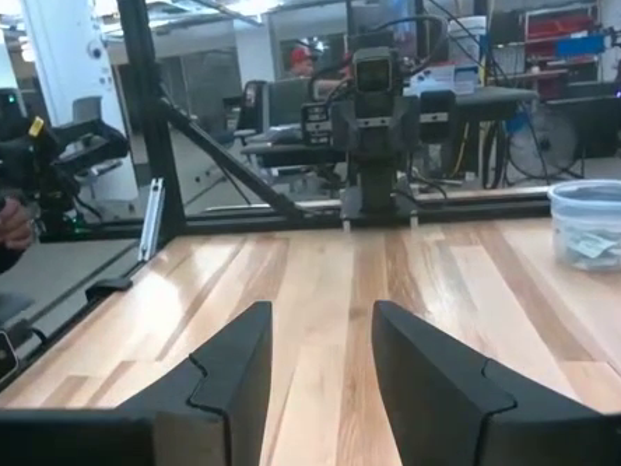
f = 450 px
depth of the spot at pixel (607, 11) Answer: 3.83 metres
From the camera, how far is the spot at pixel (245, 69)? Answer: 4.54 metres
the depth at the spot at pixel (175, 233)? Answer: 0.81 metres
The spot at pixel (602, 384) closer than 0.28 metres to the lens? Answer yes or no. Answer: No
is the spot at pixel (207, 41) nearer to camera compared to the spot at pixel (79, 66)
Answer yes or no. Answer: No
Report the depth value at the spot at pixel (207, 32). Answer: 4.36 metres
